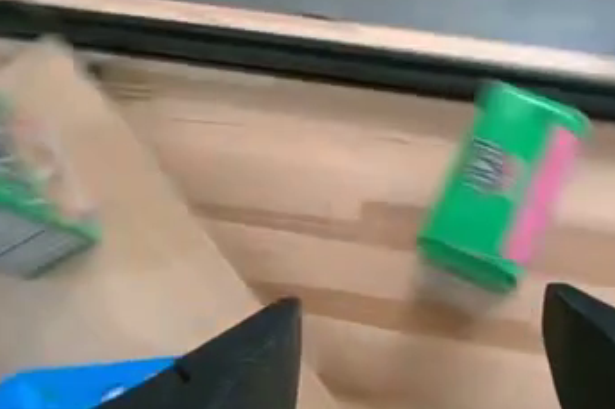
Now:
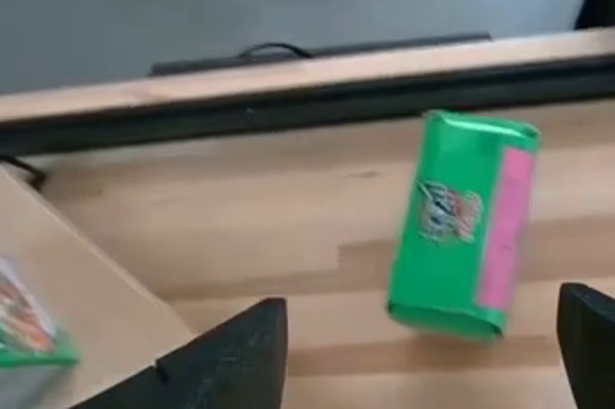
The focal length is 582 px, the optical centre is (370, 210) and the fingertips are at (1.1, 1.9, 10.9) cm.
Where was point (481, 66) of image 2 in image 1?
[539, 68]
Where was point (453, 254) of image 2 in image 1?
[489, 205]
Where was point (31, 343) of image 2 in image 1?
[63, 211]
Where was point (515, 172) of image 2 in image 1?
[561, 149]
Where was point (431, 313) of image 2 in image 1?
[458, 253]
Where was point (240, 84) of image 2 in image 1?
[307, 32]
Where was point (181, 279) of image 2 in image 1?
[210, 195]
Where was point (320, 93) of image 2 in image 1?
[380, 57]
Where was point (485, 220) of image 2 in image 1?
[524, 183]
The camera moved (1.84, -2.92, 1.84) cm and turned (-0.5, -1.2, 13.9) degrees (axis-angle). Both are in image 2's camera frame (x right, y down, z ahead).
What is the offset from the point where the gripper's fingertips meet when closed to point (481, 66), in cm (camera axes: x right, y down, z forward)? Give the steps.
Same point in image 1: (539, 68)
Lens distortion: small
Corrected for the turn = (539, 68) rotated by (0.5, 1.2, -13.9) degrees = (512, 24)
Disparity in y = 24 − 66 = -42 px
Pixels from centre = 24 − 210 = -186 px
Depth = (focal length × move down − pixels from centre × move ahead) ÷ disparity = (582 × (-2.92) − (-186) × 1.84) ÷ (-42) = (-1699.44 − (-342.24)) ÷ (-42) = -1357.2 ÷ (-42) = 32.3 cm
Right of the camera = (x − centre x) × depth ÷ focal length = (481 − 370) × 32.3 ÷ 582 = 6.2 cm
Down from the camera = (y − centre y) × depth ÷ focal length = (66 − 210) × 32.3 ÷ 582 = -8.0 cm
Offset = (right, down, depth) − fingertips = (6.2, -8.0, 32.3) − (1.1, 1.9, 10.9) = (5.1, -9.9, 21.4) cm
If I closed now, would that point be between the fingertips? no
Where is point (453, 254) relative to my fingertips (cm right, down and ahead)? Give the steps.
Same point in image 1: (489, 205)
Lens distortion: small
Corrected for the turn = (489, 205) rotated by (0.5, 1.2, -13.9) degrees = (496, 170)
Disparity in y = 170 − 254 = -84 px
Pixels from centre = 170 − 210 = -40 px
Depth = (focal length × move down − pixels from centre × move ahead) ÷ disparity = (582 × (-2.92) − (-40) × 1.84) ÷ (-84) = (-1699.44 − (-73.6)) ÷ (-84) = -1625.84 ÷ (-84) = 19.4 cm
Right of the camera = (x − centre x) × depth ÷ focal length = (453 − 370) × 19.4 ÷ 582 = 2.8 cm
Down from the camera = (y − centre y) × depth ÷ focal length = (254 − 210) × 19.4 ÷ 582 = 1.5 cm
Offset = (right, down, depth) − fingertips = (2.8, 1.5, 19.4) − (1.1, 1.9, 10.9) = (1.7, -0.4, 8.5) cm
If I closed now, would that point be between the fingertips? no
